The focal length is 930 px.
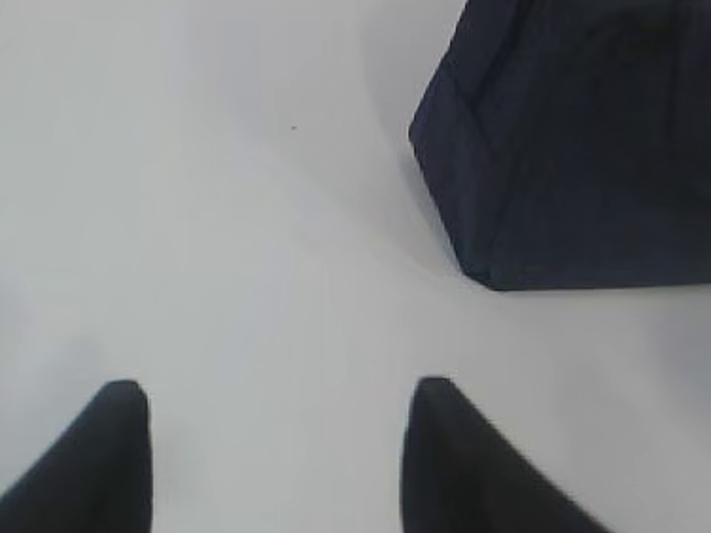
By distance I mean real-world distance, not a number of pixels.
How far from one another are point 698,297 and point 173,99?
0.922 ft

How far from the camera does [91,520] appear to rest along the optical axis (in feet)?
0.29

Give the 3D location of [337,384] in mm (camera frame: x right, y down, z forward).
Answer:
(-7, 47, 378)

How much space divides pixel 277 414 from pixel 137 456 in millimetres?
259

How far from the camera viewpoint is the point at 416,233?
1.482 ft

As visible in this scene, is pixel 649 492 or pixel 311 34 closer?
pixel 649 492

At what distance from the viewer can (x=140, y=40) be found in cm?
53.3

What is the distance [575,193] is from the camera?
0.40 metres

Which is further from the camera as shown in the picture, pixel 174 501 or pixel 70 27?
pixel 70 27

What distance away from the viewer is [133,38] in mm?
533

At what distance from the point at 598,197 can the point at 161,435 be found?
0.678 feet

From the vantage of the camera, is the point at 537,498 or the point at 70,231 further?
the point at 70,231

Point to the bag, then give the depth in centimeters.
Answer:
(649, 84), 37.5 centimeters

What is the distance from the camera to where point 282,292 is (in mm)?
408

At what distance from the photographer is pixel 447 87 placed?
44.4 cm

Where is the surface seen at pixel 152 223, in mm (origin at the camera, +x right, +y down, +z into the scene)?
(-94, -19, 422)

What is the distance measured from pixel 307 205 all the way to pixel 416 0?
254 mm

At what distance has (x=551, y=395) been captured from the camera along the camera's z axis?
39.6 cm
